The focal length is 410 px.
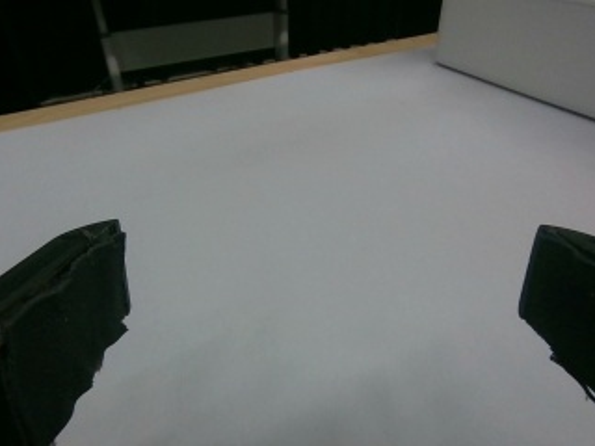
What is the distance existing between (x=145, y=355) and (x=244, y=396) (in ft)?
0.166

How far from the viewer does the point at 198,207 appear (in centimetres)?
26.9

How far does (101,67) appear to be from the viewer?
61.06 inches

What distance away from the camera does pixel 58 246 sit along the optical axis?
3.00 inches

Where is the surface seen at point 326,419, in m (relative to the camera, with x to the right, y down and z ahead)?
(0.012, 0.079, 0.163)

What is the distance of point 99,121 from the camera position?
368 millimetres

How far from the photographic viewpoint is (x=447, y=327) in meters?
0.198

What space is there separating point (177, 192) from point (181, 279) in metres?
0.085

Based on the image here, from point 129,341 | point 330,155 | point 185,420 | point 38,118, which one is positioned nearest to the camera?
point 185,420

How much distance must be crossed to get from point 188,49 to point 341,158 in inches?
62.88

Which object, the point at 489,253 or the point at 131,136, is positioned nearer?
the point at 489,253

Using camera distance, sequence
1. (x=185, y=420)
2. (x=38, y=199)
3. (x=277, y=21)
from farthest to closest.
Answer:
(x=277, y=21), (x=38, y=199), (x=185, y=420)

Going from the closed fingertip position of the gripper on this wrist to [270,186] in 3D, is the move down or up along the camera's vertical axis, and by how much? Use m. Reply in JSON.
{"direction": "up", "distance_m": 0.033}

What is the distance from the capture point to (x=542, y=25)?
15.12 inches

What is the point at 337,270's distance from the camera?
0.743ft

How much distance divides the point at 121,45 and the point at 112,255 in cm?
172.8

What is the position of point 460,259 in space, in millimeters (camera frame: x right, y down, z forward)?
(94, 21, 235)

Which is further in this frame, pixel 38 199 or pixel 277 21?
pixel 277 21

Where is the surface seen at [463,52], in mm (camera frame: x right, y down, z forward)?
(189, -194, 463)

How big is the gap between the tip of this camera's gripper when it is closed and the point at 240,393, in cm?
9.1

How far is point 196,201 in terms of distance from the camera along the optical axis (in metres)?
0.274

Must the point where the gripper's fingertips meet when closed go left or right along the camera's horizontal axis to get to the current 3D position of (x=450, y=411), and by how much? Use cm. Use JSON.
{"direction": "right", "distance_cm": 5.6}

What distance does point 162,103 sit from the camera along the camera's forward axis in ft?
1.322

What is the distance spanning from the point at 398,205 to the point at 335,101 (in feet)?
0.586

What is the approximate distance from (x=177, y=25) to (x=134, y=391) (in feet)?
5.647

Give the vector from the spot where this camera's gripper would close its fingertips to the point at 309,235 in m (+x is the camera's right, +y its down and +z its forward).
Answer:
(0.001, 0.000, 0.135)
